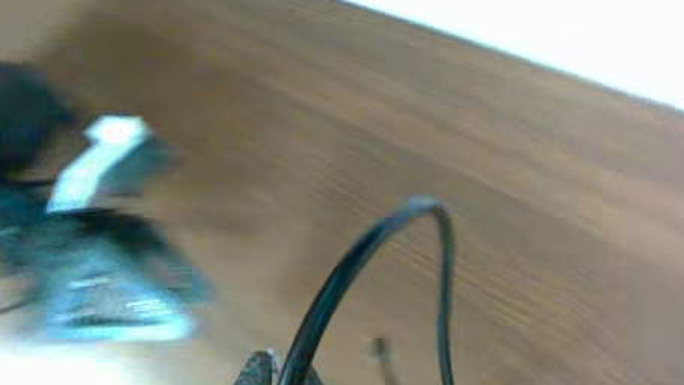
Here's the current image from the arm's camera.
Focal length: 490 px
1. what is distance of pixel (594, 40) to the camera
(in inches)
18.6 inches
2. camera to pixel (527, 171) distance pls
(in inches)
18.7 inches
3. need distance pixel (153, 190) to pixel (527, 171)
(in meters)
0.405 meters
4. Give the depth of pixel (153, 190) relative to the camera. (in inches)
22.2 inches
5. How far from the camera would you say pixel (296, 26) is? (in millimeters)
636 millimeters
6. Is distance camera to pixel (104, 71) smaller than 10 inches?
No
